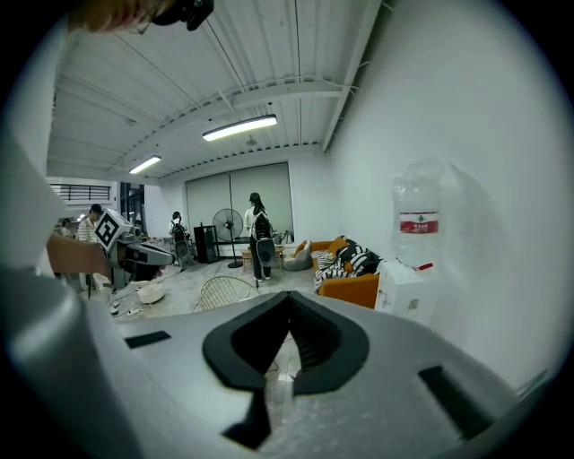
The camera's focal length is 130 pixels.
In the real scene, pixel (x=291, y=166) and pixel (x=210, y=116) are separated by 2.2 meters, point to point.
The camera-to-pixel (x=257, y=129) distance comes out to 2.3 meters.
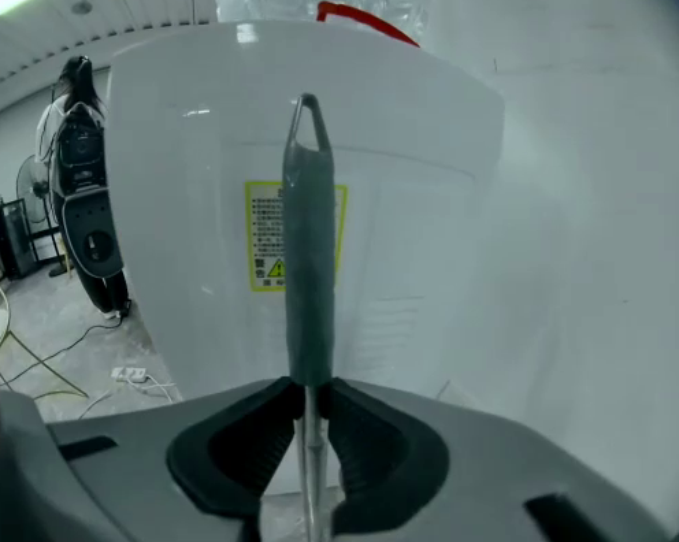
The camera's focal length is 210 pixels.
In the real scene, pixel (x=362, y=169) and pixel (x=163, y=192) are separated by 0.2 meters, point to point.
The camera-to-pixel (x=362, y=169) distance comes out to 0.2 meters.
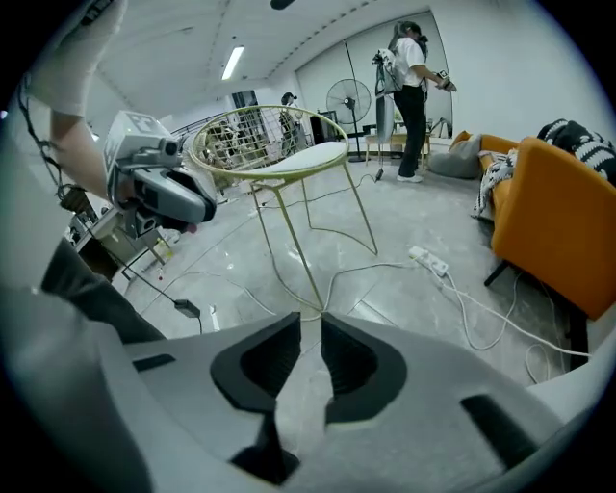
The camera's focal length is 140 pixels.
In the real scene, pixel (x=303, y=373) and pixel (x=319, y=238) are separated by 0.7 meters, point to point.
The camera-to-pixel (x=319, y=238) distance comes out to 0.8 meters.
